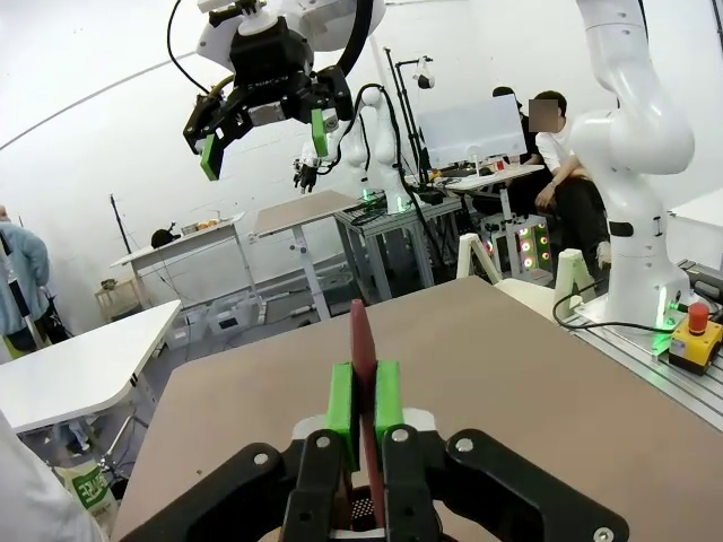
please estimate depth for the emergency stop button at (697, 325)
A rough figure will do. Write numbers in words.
Four hundred eighty-five millimetres

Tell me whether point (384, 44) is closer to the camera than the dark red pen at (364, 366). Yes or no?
No

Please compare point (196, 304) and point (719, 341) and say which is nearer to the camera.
Point (719, 341)

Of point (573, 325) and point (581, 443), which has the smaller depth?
Point (581, 443)

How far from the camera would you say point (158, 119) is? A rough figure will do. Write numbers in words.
Three thousand three hundred eighty-one millimetres

